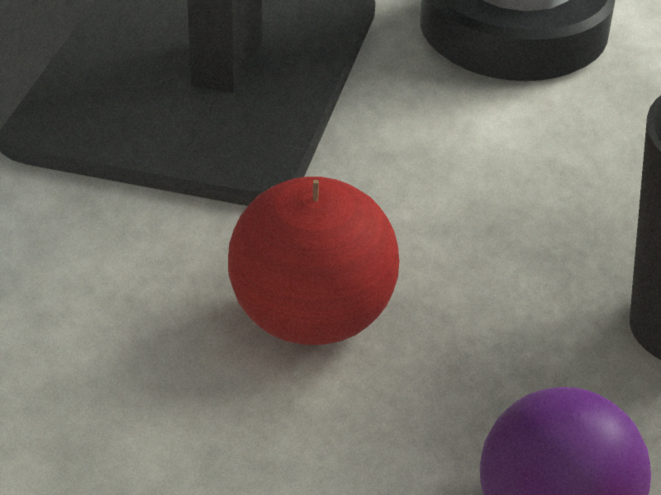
1. Compute the depth of point (356,22) in camera coordinates. In inches, please.
33.4
2. Does point (394,2) sit beyond the 20 inches mark from the camera? Yes or no?
Yes.
3. What's the depth of point (94,176) in this frame? In inches, please.
29.3
4. how far away is point (352,136) from the camera in this shot
In inches, please.
30.7
5. how far between point (356,22) and point (394,2)
In inches, please.
1.9
6. What's the depth to point (145,153)? In inches, please.
29.4
7. Would point (411,239) be more than 36 inches from the camera in this shot? Yes or no?
No.
